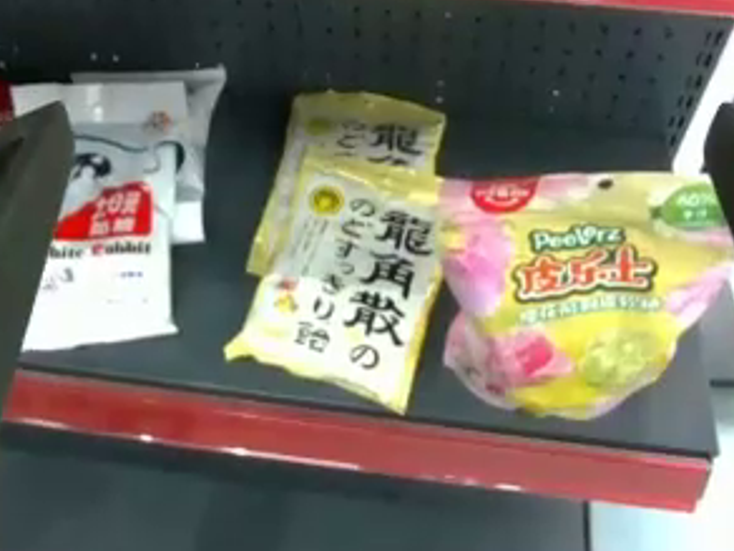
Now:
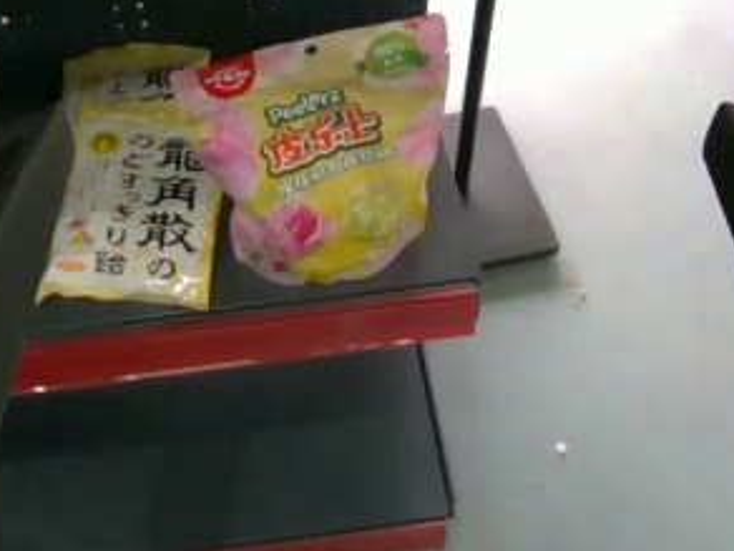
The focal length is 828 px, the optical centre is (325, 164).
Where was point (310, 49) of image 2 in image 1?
[604, 183]
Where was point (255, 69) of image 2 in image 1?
[535, 190]
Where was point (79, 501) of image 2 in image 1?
[204, 530]
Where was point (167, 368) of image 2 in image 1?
[345, 460]
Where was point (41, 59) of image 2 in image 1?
[270, 86]
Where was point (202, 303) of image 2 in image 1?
[400, 404]
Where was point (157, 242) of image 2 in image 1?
[364, 326]
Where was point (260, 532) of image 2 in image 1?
out of view
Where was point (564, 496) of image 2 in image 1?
out of view
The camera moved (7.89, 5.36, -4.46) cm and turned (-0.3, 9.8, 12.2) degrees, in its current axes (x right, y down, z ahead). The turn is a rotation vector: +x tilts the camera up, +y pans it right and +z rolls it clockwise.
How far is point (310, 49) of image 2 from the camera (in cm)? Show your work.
Match in image 1: (604, 183)
Lens distortion: small
With the camera's turn undone = (604, 183) rotated by (0.3, -9.8, -12.2) degrees = (452, 136)
Disparity in x = 452 - 310 = 142 px
Pixels from centre = 452 - 325 = 127 px
Depth = (focal length × move right - pixels from centre × move ahead) / disparity = (828 × 7.89 - 127 × (-4.46)) / 142 = (6532.92 - (-566.42)) / 142 = 7099.34 / 142 = 50.0 cm
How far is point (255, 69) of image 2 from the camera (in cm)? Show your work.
Match in image 1: (535, 190)
Lens distortion: small
With the camera's turn undone = (535, 190) rotated by (0.3, -9.8, -12.2) degrees = (390, 156)
Disparity in x = 390 - 255 = 135 px
Pixels from centre = 390 - 325 = 65 px
Depth = (focal length × move right - pixels from centre × move ahead) / disparity = (828 × 7.89 - 65 × (-4.46)) / 135 = (6532.92 - (-289.9)) / 135 = 6822.82 / 135 = 50.5 cm
